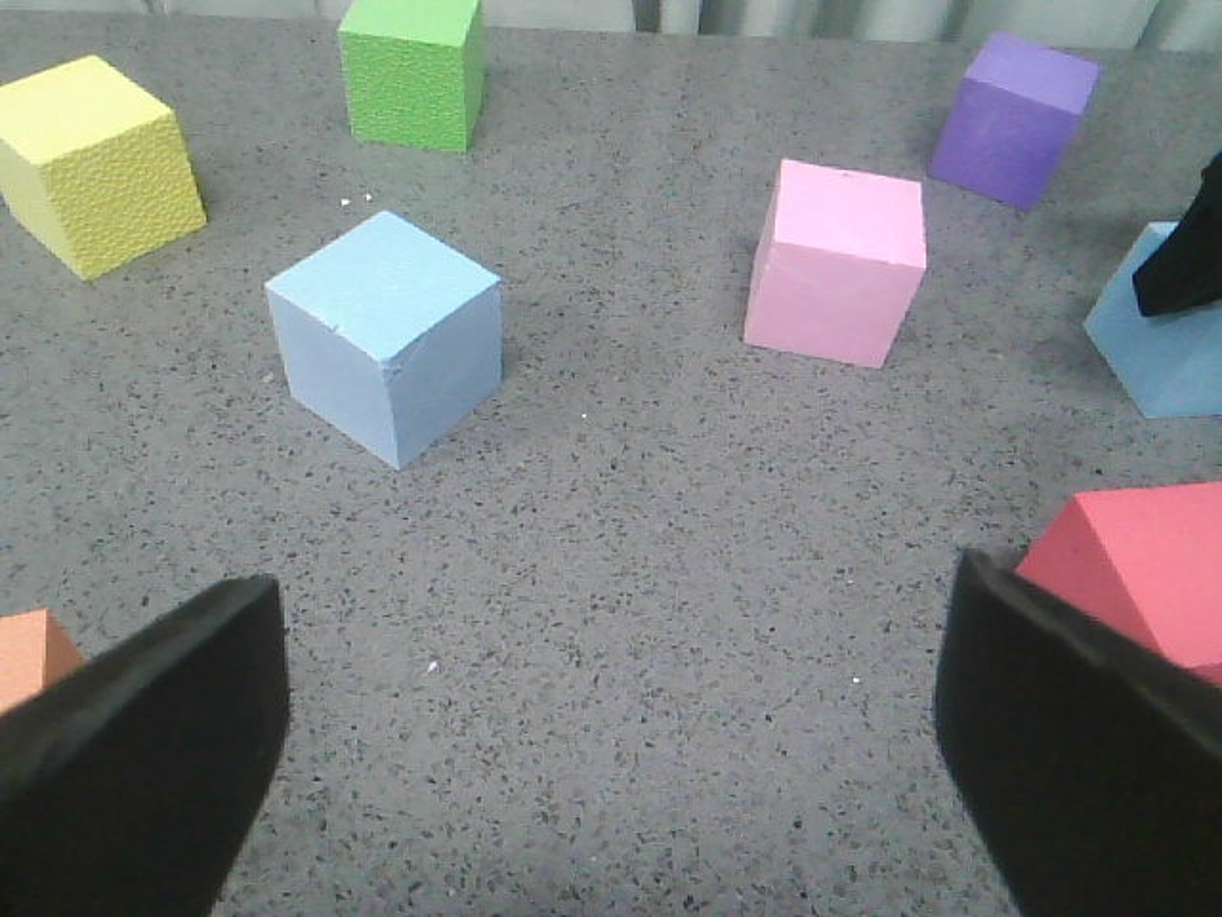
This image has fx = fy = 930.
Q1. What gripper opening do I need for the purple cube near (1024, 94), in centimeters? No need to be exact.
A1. I'd put it at 6 cm.

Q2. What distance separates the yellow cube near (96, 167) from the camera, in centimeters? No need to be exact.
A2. Approximately 38 cm.

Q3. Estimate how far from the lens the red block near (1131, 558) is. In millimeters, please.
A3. 288 mm, roughly.

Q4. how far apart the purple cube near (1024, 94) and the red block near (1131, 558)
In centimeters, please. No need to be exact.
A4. About 28 cm apart.

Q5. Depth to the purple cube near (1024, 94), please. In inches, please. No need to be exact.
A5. 19 in, roughly.

